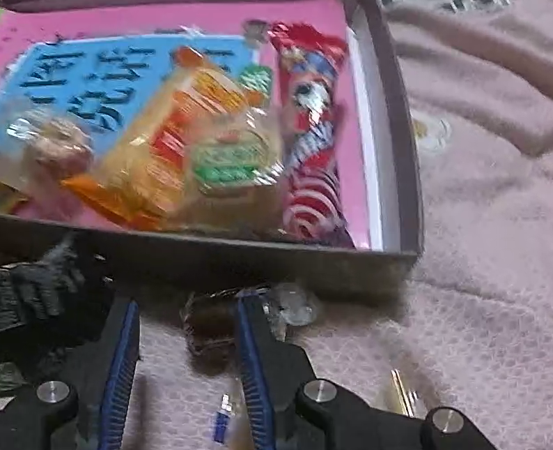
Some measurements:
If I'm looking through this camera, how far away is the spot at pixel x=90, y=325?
12.9 cm
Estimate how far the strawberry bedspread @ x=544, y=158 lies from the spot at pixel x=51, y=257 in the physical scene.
24.6 cm
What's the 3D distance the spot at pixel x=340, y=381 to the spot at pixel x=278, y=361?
5.5 cm
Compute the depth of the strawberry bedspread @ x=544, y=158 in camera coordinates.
20.7 cm
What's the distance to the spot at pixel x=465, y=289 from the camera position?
15.3 cm
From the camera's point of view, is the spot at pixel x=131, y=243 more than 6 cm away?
yes
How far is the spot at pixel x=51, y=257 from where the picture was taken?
12.6 cm
